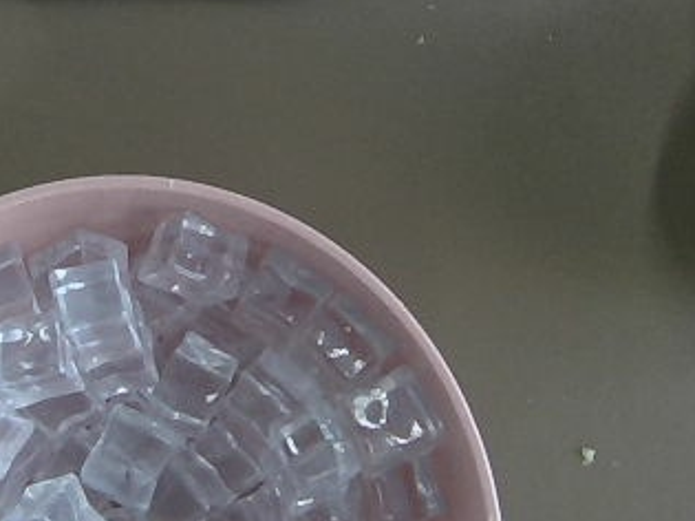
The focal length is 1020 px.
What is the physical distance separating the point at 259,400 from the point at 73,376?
55 millimetres

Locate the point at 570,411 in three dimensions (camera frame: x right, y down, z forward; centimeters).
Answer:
(7.6, 5.2, 37.0)

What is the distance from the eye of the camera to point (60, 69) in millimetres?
370

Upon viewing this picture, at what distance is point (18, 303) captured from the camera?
29.1 cm

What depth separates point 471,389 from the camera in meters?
0.369

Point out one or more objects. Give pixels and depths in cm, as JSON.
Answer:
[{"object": "ice", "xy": [144, 495], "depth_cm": 30.2}]

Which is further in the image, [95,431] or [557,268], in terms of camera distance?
[557,268]

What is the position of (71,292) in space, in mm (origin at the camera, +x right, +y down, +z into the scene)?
(-79, 9, 287)

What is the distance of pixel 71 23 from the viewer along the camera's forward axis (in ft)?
1.220

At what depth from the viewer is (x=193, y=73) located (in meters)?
0.373

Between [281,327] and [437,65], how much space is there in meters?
0.135

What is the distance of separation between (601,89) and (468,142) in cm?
5.1

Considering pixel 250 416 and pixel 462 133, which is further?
pixel 462 133

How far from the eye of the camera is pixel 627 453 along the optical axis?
0.370 metres

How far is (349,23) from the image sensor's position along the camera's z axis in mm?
377

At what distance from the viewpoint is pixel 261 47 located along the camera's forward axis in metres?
0.375

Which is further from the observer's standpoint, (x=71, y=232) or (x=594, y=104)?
(x=594, y=104)

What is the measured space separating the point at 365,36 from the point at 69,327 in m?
0.160
